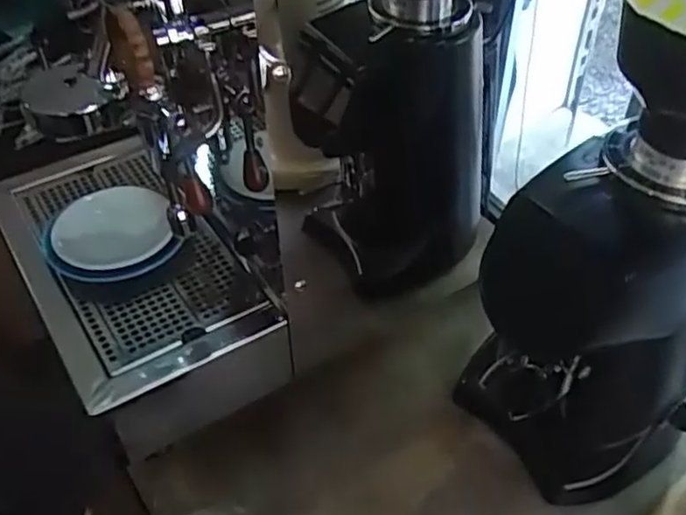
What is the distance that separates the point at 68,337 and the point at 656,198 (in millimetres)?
584

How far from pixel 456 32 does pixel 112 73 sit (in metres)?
0.37

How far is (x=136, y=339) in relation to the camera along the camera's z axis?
72.3cm

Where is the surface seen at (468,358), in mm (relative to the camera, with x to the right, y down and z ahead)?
(155, 124, 855)

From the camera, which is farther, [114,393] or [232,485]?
[232,485]

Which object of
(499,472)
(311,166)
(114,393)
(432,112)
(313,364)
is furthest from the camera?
(311,166)

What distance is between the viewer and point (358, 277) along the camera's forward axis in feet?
3.18

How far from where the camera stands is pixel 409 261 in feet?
3.25

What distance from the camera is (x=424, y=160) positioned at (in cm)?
105.6

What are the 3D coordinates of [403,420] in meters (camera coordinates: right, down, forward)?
(0.071, 0.191, 0.814)

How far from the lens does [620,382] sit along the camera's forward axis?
71.5cm

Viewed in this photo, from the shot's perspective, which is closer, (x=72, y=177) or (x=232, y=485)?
(x=232, y=485)

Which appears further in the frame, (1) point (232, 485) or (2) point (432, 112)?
(2) point (432, 112)

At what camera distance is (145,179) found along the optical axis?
36.92 inches

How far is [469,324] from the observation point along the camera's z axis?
87.9 centimetres

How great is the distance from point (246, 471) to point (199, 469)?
5.4 cm

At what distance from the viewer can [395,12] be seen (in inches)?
32.68

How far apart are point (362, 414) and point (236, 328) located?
0.646ft

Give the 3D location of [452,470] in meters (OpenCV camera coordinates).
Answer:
(0.121, 0.236, 0.763)

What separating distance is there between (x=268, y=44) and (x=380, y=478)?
0.60m

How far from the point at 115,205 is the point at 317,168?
1.222 ft

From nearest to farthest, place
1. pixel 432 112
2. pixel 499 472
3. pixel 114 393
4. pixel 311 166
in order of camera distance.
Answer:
pixel 114 393 < pixel 499 472 < pixel 432 112 < pixel 311 166

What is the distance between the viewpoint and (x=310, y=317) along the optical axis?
89.5 centimetres
